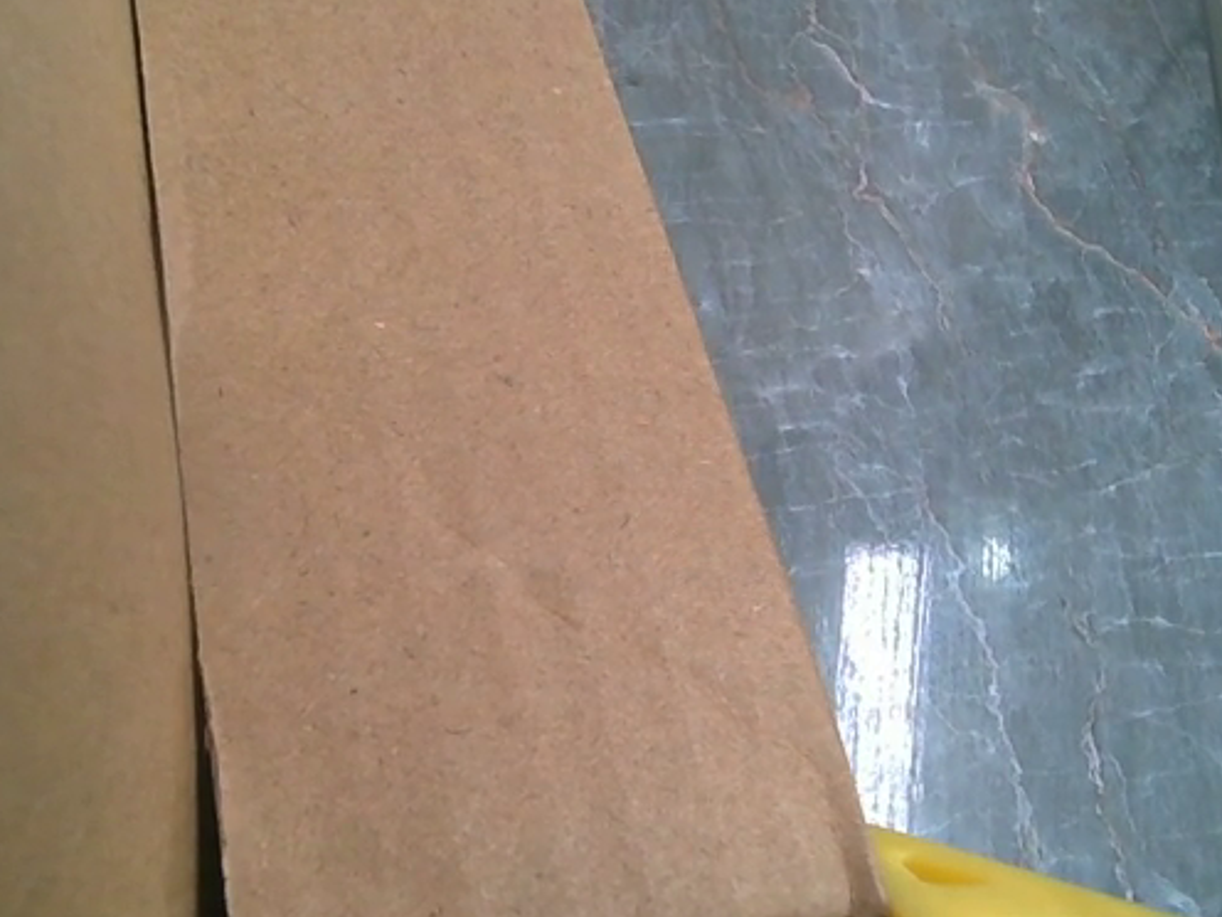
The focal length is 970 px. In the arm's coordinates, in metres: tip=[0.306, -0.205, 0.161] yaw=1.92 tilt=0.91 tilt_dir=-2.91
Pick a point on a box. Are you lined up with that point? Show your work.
Box: at (461, 536)
Spot straight below the gripper: (535, 869)
Offset right in the image: about -0.009 m
Offset up in the image: about 0.023 m
Image right, in the arm's axes = (cos(yaw), sin(yaw)) = (cos(1.92), sin(1.92)) = (-0.342, 0.940)
Image up, in the arm's axes = (-sin(yaw), cos(yaw)) = (-0.940, -0.342)
Move = offset right * image right + offset up * image up = -0.009 * (-0.342, 0.940) + 0.023 * (-0.940, -0.342) = (-0.019, -0.016) m
Target = tip + move = (0.306, -0.205) + (-0.019, -0.016) = (0.287, -0.221) m
Length of the move = sqrt((-0.019)^2 + (-0.016)^2) = 0.025 m
Lined up (within 0.02 m)? 0.025 >= 0.02, so no
